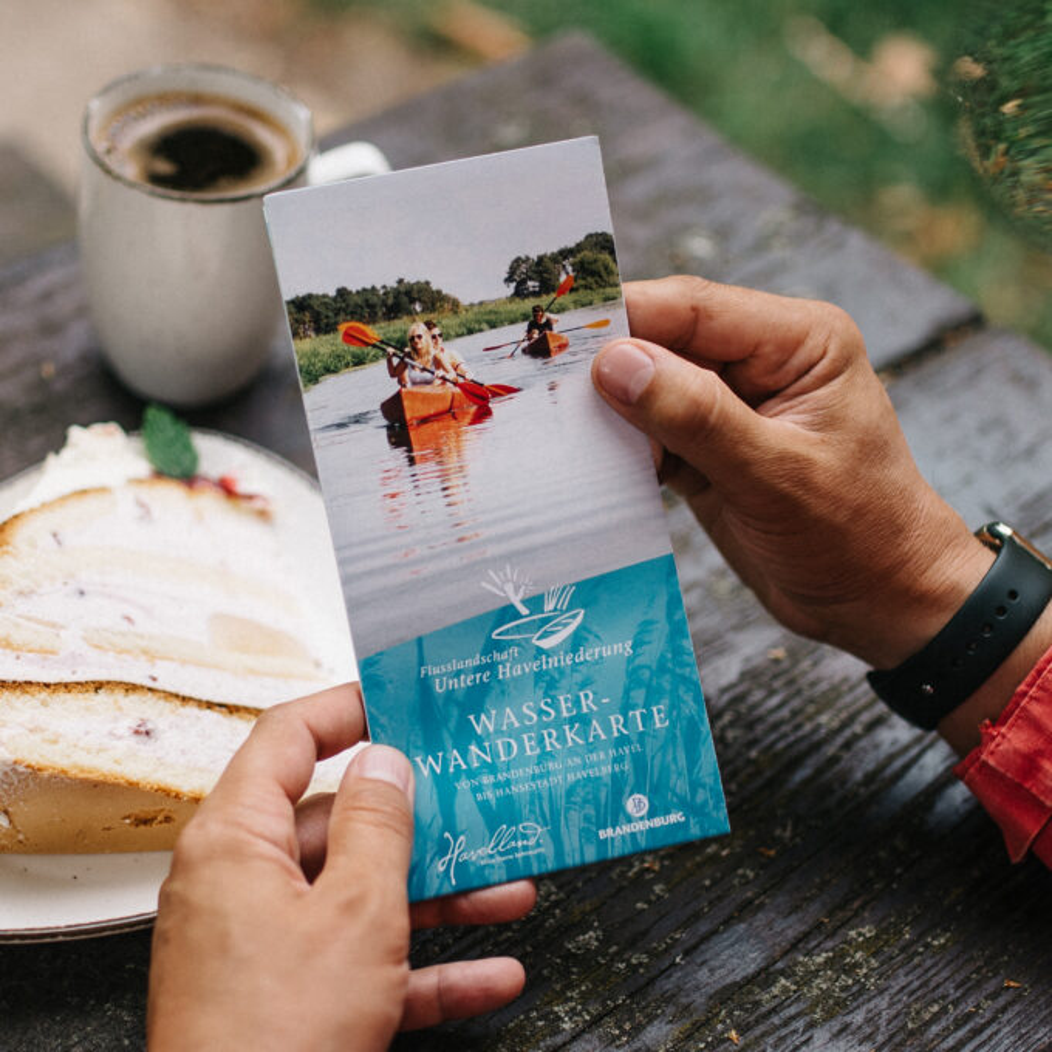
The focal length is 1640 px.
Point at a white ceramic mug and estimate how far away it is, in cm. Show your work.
Pixel: (192, 248)
Edges: (158, 399), (229, 71)
Apparent span = sqrt((229 - 158)^2 + (399 - 71)^2) = 336 px
Real span ≈ 9.9 cm
Distance from the camera = focal length * real span / apparent span = 1640 * 9.9 / 336 = 48.3 cm
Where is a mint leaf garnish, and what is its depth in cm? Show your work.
Pixel: (167, 443)
Edges: (150, 404), (186, 477)
Apparent span = sqrt((186 - 150)^2 + (477 - 404)^2) = 81 px
Real span ≈ 2.3 cm
Distance from the camera = focal length * real span / apparent span = 1640 * 2.3 / 81 = 46.6 cm
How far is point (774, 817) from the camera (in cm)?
44.4
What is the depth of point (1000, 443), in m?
0.53
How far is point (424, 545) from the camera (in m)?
0.38
